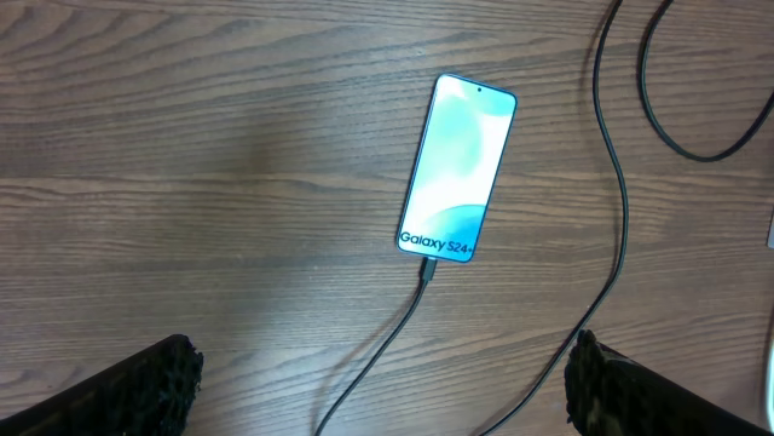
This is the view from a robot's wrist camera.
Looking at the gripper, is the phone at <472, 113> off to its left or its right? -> right
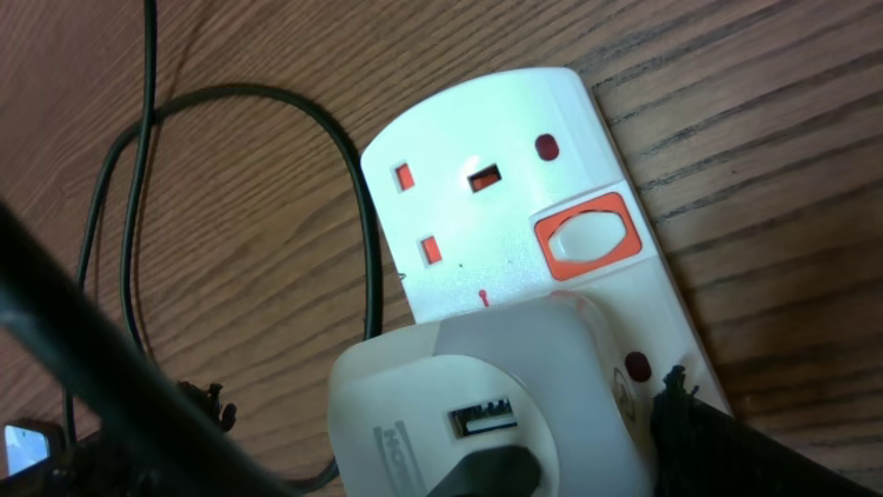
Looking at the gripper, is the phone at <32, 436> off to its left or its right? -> left
